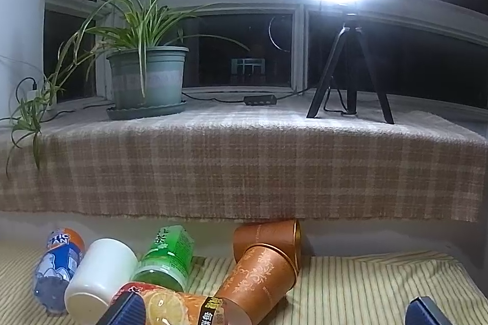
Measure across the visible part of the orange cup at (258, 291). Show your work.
True size ≈ 6.0 cm
Edge pixels: (233, 268), (274, 306)
Size in the image = √((274 − 233)² + (306 − 268)²) = 56 px
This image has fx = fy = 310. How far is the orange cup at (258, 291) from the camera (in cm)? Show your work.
Distance = focal length × true size ÷ size in the image = 310 × 6.0 ÷ 56 = 33.2 cm
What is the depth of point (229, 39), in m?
1.078
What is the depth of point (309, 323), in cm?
33.5
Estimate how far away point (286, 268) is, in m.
0.347
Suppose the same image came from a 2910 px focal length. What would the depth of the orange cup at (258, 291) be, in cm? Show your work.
Distance = focal length × true size ÷ size in the image = 2910 × 6.0 ÷ 56 = 311.8 cm
